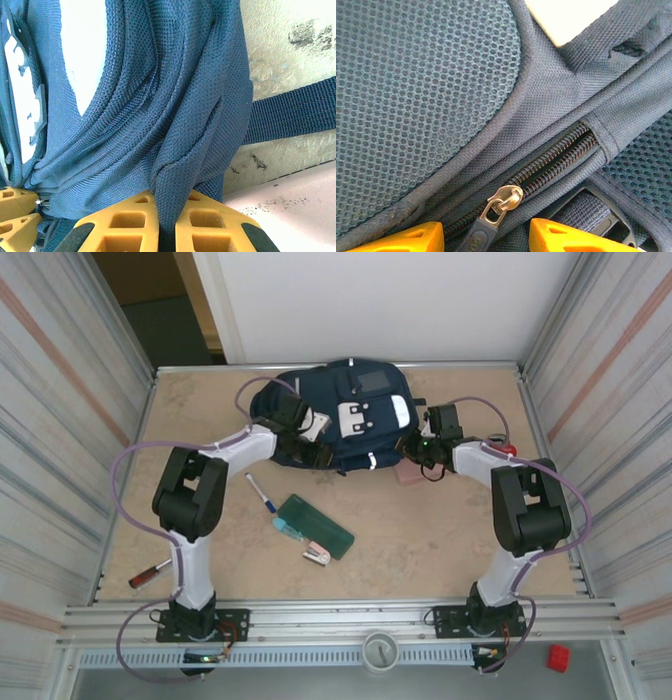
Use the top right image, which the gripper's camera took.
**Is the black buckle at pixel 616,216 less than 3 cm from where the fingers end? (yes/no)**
no

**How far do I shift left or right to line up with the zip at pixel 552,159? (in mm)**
Something like 25 mm right.

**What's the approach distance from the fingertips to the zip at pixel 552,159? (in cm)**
Around 0.9 cm forward.

